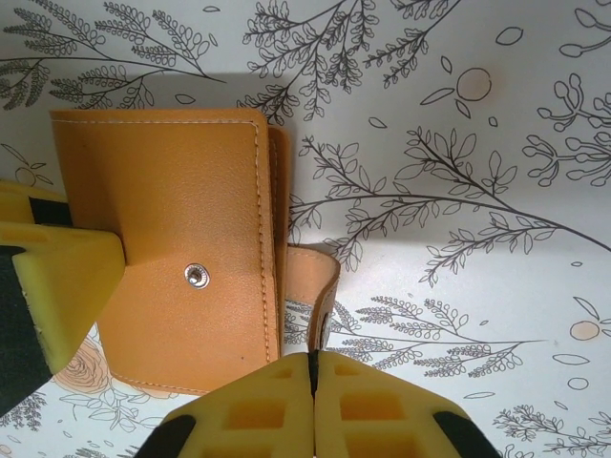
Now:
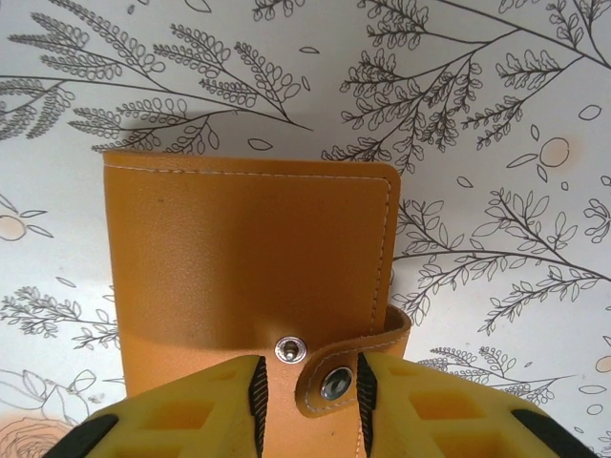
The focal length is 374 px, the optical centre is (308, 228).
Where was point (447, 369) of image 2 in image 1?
[392, 320]
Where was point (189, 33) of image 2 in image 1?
[117, 8]
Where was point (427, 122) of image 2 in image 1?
[328, 64]
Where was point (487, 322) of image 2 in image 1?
[428, 272]
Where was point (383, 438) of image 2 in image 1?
on the gripper
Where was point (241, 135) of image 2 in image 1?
[169, 92]
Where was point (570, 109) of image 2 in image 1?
[484, 34]
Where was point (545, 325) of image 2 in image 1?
[497, 280]
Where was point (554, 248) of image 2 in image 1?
[492, 192]
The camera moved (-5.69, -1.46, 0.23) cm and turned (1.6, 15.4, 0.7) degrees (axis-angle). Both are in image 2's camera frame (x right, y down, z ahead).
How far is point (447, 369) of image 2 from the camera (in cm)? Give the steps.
Match in image 1: (392, 320)
Lens distortion: small
Without the rotation = (392, 320) rotated by (-1.6, -15.4, -0.7) degrees = (291, 328)
Disparity in x = 291 - 447 = -156 px
Pixels from centre = 291 - 308 = -17 px
Depth = (focal length * move right - pixels from centre * move ahead) / disparity = (374 * (-5.69) - (-17) * 0.23) / (-156) = (-2128.06 - (-3.91)) / (-156) = -2124.15 / (-156) = 13.6 cm
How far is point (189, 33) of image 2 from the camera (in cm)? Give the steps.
Match in image 1: (117, 8)
Lens distortion: small
Without the rotation = (117, 8) rotated by (-1.6, -15.4, -0.7) degrees = (-32, -18)
Disparity in x = -32 - 189 = -221 px
Pixels from centre = -32 - 308 = -340 px
Depth = (focal length * move right - pixels from centre * move ahead) / disparity = (374 * (-5.69) - (-340) * 0.23) / (-221) = (-2128.06 - (-78.2)) / (-221) = -2049.86 / (-221) = 9.3 cm
